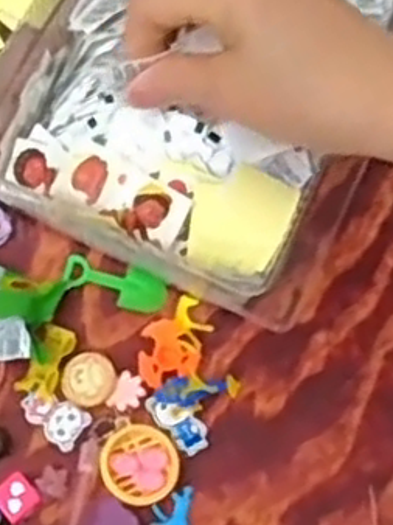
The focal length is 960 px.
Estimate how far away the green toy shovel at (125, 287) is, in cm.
44.9
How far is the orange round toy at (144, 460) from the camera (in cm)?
41.4
